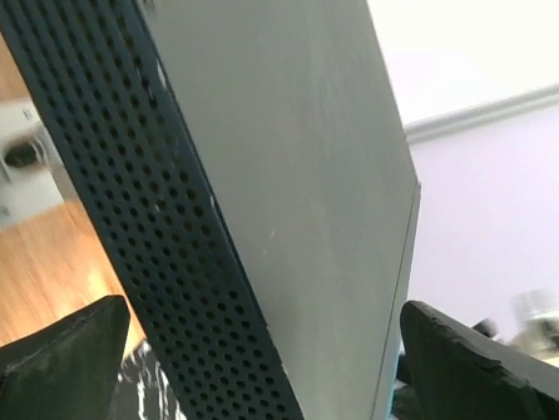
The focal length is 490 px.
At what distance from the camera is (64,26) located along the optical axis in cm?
12.3

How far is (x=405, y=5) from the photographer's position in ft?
3.019

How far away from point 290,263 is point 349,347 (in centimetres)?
5.8

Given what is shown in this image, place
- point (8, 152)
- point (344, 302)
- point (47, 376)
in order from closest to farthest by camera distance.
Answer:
point (47, 376) → point (344, 302) → point (8, 152)

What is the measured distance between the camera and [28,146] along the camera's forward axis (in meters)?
0.395

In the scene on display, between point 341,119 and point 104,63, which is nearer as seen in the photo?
point 104,63

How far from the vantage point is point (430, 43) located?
3.103 feet

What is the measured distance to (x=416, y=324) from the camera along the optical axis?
0.439 feet

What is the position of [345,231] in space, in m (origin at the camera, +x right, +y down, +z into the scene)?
(0.031, 0.010, 0.232)

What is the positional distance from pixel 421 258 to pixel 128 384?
65.1 cm

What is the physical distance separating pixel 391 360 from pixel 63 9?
0.217 meters

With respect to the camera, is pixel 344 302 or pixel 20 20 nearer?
pixel 20 20

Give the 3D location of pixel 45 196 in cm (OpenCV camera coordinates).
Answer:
(-21.9, -1.3, 45.3)

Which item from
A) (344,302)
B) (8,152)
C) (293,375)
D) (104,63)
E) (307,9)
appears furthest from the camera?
(8,152)

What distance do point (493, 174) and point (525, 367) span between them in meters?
0.957

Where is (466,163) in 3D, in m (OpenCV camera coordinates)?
(0.375, -0.092, 0.992)

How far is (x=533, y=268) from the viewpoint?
89.8 centimetres

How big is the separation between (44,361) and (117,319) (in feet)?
0.146

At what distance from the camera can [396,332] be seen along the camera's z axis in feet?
0.927

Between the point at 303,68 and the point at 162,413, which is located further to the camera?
the point at 162,413

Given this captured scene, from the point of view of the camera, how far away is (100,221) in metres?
0.140

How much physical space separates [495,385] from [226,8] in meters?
0.137

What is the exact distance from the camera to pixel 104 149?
13.2 cm
